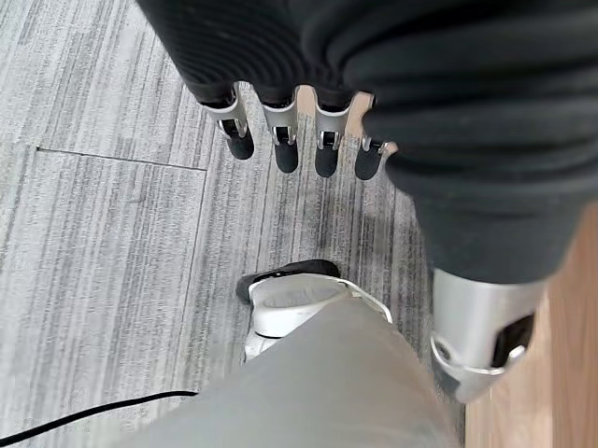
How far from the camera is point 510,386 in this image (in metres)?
0.474

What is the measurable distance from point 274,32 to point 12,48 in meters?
0.851

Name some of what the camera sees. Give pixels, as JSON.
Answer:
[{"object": "grey carpet", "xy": [104, 232]}]

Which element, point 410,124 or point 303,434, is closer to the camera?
point 410,124

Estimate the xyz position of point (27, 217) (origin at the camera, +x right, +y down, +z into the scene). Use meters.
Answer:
(-0.499, -0.040, 0.525)

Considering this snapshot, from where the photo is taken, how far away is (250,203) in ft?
1.821

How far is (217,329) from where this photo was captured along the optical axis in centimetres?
51.6

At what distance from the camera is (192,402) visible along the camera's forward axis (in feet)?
0.316

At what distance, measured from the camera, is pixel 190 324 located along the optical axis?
0.515m

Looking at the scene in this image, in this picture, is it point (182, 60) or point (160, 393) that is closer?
point (182, 60)

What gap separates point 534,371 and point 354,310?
0.497 m

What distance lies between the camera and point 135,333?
50.7 cm

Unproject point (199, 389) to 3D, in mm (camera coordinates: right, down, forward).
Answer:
(-180, 256, 499)

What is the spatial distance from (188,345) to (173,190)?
11.17 inches

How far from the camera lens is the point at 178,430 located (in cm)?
8.0

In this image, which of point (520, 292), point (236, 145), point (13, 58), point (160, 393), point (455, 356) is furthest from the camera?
point (13, 58)

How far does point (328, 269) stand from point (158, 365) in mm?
337

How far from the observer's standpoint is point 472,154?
0.169 ft
